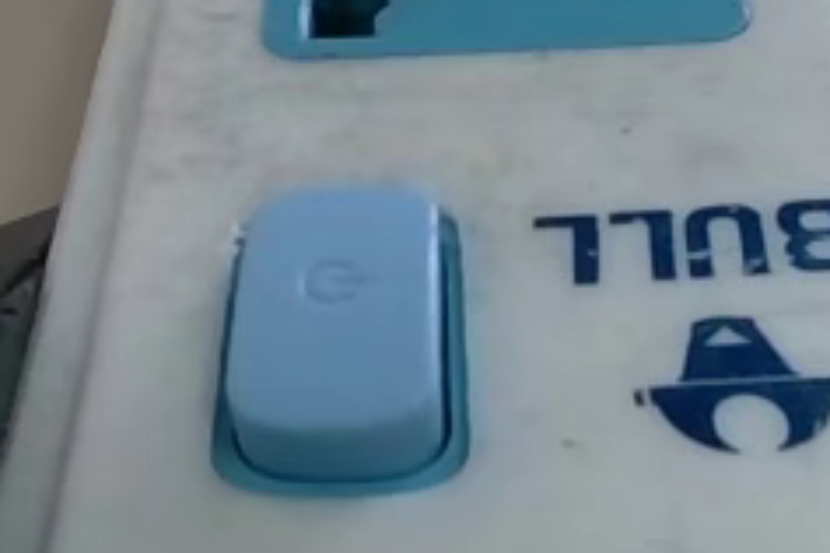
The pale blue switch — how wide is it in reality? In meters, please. 0.01 m
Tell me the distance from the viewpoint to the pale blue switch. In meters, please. 0.07 m
